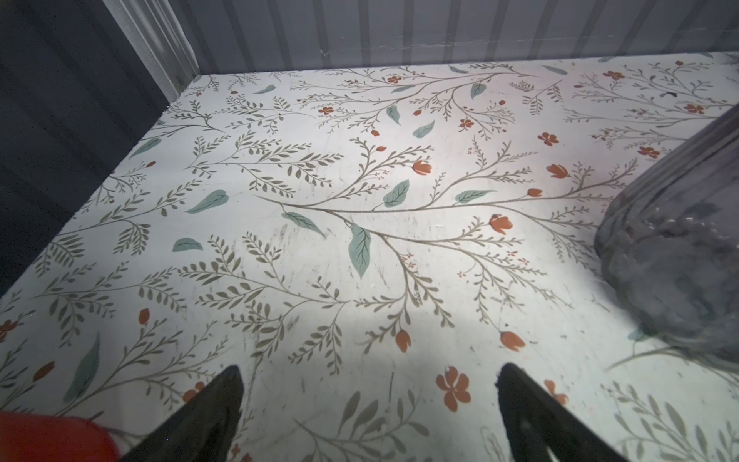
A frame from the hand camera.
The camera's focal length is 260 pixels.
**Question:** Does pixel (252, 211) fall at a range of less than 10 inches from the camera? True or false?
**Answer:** True.

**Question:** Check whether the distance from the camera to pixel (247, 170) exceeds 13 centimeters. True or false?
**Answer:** True.

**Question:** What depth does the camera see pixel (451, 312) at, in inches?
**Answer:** 5.8

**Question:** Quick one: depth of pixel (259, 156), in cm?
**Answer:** 23.8

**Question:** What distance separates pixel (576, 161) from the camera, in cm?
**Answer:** 21.0

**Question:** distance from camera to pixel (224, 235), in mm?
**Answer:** 188

